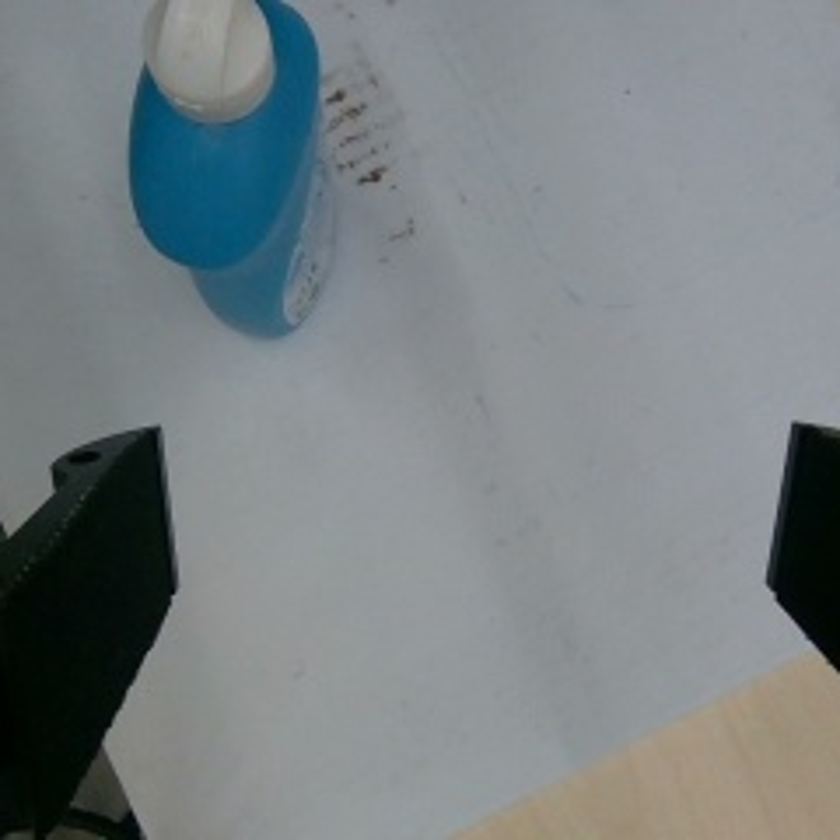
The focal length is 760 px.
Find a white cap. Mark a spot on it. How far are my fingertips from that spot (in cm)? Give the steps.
Where the fingertips would meet: at (451, 463), depth ≈ 11.2 cm
White cap: at (208, 43), depth ≈ 19.1 cm
Forward = object depth - fingertip depth = 19.1 - 11.2 = 7.9 cm
Right of the fingertips ≈ -5.5 cm
Down from the fingertips ≈ -10.1 cm
Distance = √(forward² + right² + down²) = √(7.9² + (-5.5)² + (-10.1)²) = 14.0 cm
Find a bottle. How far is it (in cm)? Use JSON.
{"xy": [229, 190], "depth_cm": 22.1}
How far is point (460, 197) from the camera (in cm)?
38.9
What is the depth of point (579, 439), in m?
0.384
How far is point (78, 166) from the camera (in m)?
0.384
